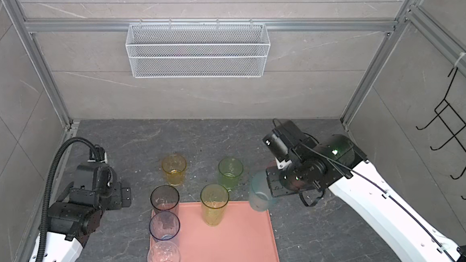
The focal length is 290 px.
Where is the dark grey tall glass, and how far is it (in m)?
(167, 197), 0.812 m
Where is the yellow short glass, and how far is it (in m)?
(175, 174), 0.972 m
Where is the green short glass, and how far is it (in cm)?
(229, 172), 104.4 cm
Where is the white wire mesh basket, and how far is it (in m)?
(150, 56), 0.903 m
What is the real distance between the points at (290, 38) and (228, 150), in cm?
45.1
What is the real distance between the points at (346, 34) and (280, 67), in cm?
23.4
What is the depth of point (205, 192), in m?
0.861
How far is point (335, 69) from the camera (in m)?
1.096
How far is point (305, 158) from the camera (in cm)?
49.9
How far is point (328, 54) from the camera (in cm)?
104.7
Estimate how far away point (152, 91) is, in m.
1.171
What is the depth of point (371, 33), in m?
0.995
